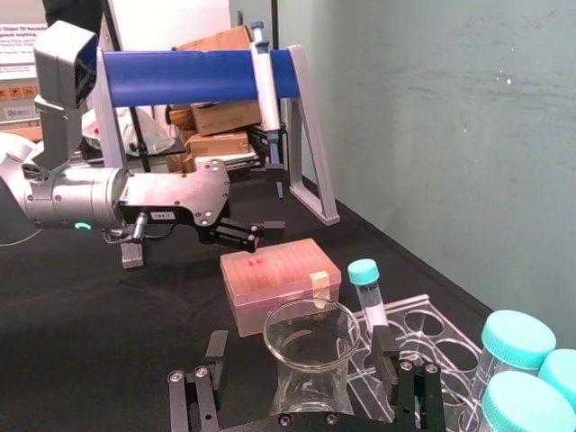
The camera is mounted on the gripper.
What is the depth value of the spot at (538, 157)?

67.3 centimeters

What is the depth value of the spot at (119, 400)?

30.3 centimeters

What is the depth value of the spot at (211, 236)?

30.8 centimeters

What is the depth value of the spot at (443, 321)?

28.9 centimeters

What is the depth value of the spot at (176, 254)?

51.5 centimeters

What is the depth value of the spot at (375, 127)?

113.3 centimeters

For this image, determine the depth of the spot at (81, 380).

32.2 centimeters

